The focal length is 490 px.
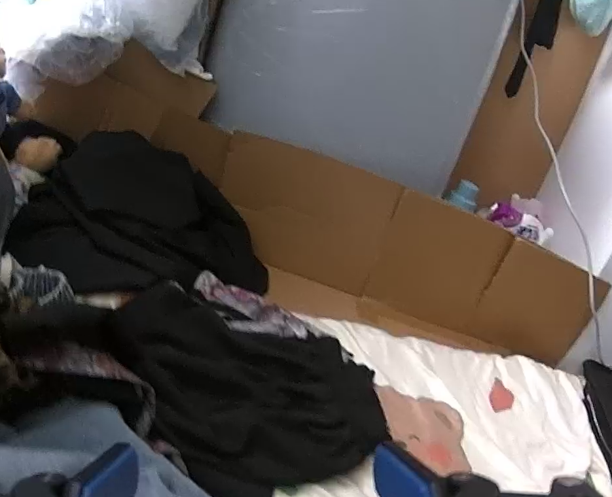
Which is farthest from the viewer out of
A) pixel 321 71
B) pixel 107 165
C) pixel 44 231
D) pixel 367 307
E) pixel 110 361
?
pixel 367 307

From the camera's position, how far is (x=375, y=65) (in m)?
0.745

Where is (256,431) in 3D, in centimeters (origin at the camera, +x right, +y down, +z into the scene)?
(-4.9, 18.7, 46.7)

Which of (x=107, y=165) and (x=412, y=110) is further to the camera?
(x=412, y=110)

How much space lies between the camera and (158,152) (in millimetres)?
726

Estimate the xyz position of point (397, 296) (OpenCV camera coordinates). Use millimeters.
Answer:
(166, 84, 865)

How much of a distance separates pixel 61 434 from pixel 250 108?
1.967 feet

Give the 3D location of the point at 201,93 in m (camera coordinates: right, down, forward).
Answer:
(-0.160, -0.252, 0.735)

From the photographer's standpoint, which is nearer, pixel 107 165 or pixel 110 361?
pixel 110 361

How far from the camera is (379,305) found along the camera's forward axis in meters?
0.869

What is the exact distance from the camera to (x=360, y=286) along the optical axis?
2.848 feet

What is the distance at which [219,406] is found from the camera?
1.584ft

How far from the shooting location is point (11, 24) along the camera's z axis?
1.877ft

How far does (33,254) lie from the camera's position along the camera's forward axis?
20.92 inches

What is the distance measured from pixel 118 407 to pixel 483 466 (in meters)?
0.476

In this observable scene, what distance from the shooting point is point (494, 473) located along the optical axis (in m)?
0.569

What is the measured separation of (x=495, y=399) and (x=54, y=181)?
75.4cm

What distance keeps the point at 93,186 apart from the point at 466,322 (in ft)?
2.231

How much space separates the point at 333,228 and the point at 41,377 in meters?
0.574

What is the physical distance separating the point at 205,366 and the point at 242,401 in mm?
56

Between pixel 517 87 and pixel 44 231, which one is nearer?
pixel 44 231

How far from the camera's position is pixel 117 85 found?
706 millimetres

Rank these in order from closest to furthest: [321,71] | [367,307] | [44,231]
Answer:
[44,231] → [321,71] → [367,307]
